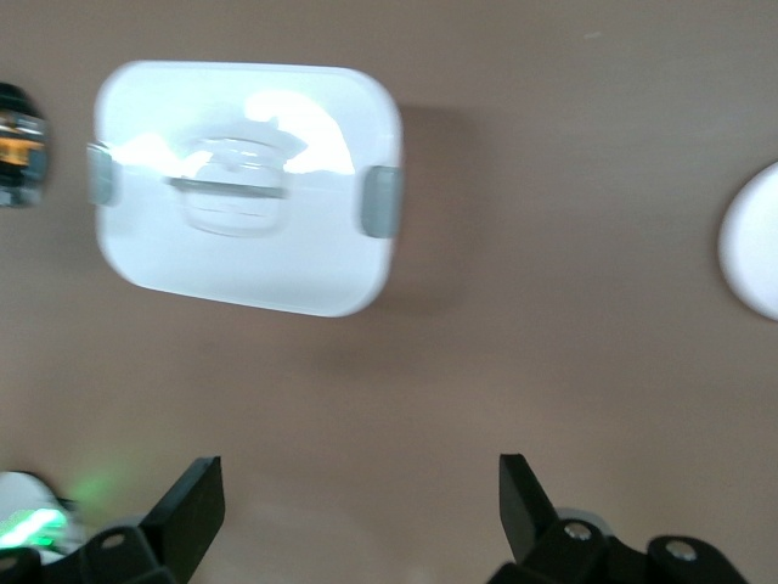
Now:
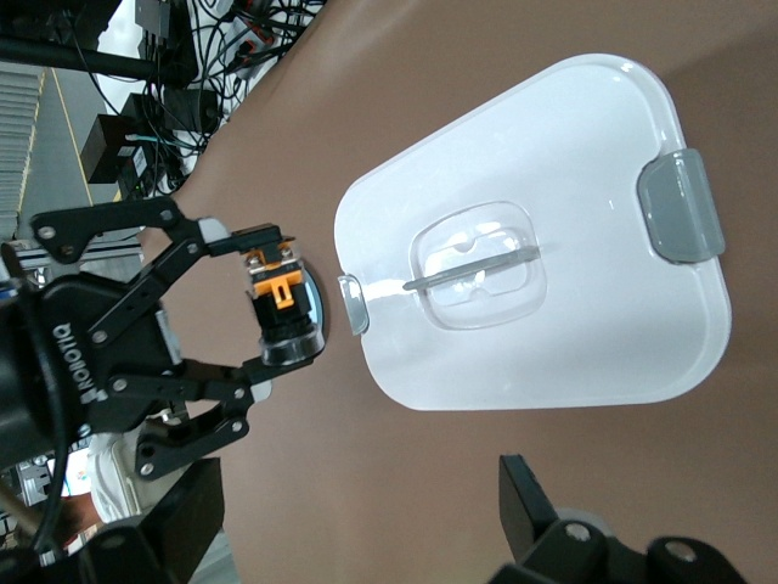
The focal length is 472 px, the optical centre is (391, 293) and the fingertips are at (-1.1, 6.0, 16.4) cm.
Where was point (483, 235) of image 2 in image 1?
[248, 165]
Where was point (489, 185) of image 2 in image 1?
[263, 129]
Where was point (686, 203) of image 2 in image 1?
[383, 201]
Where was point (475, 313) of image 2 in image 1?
[223, 222]
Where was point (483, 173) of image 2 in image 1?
[262, 117]
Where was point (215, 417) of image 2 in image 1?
out of view
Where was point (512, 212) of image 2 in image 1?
[275, 157]
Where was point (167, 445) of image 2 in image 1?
out of view
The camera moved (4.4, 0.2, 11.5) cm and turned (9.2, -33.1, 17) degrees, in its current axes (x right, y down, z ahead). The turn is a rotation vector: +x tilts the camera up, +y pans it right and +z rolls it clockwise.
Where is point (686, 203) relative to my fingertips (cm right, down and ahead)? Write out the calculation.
Same point in image 1: (383, 201)
Lens distortion: small, but the point shifts too little to triangulate reliably
Estimated depth ≈ 27.0 cm
Right of the camera = (x − centre x) × depth ÷ focal length = (686 − 391) × 27.0 ÷ 472 = 16.9 cm
Down from the camera = (y − centre y) × depth ÷ focal length = (203 − 293) × 27.0 ÷ 472 = -5.1 cm
From the fingertips = (right, down, depth) − fingertips = (16.9, -5.1, 27.0) − (-1.1, 6.0, 16.4) = (18.0, -11.1, 10.6) cm
Would the fingertips close on that exact spot? no
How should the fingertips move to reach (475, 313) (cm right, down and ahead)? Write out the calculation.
Same point in image 1: (223, 222)
Lens distortion: small, but the point shifts too little to triangulate reliably
Estimated depth ≈ 39.6 cm
Right of the camera = (x − centre x) × depth ÷ focal length = (475 − 391) × 39.6 ÷ 472 = 7.0 cm
Down from the camera = (y − centre y) × depth ÷ focal length = (313 − 293) × 39.6 ÷ 472 = 1.7 cm
From the fingertips = (right, down, depth) − fingertips = (7.0, 1.7, 39.6) − (-1.1, 6.0, 16.4) = (8.1, -4.3, 23.2) cm
Would the fingertips close on that exact spot? no
